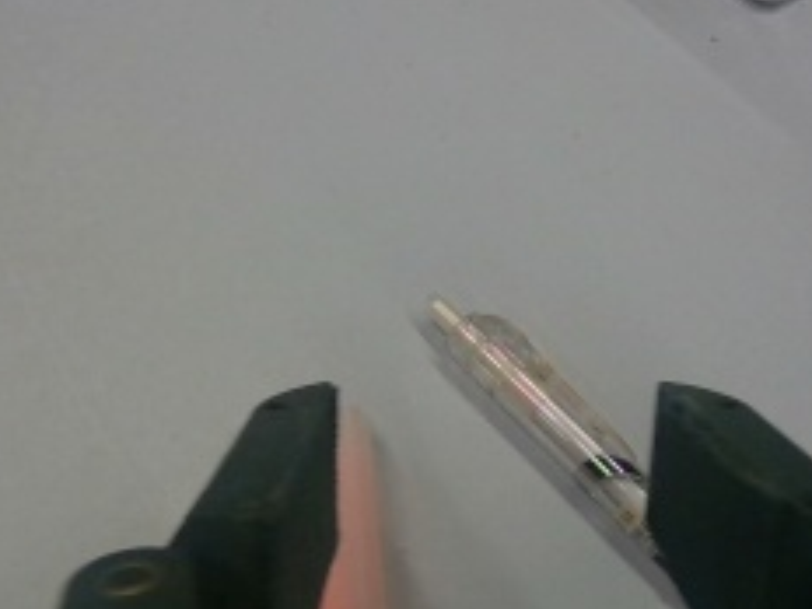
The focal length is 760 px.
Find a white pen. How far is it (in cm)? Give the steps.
Pixel: (488, 348)
Endpoints: (536, 436), (575, 397)
Apparent size = √((575 − 536)² + (436 − 397)²) = 55 px
True size ≈ 1.3 cm
Depth = focal length × true size ÷ apparent size = 760 × 1.3 ÷ 55 = 18.0 cm
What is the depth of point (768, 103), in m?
0.232
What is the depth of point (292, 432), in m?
0.087
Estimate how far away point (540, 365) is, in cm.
17.5
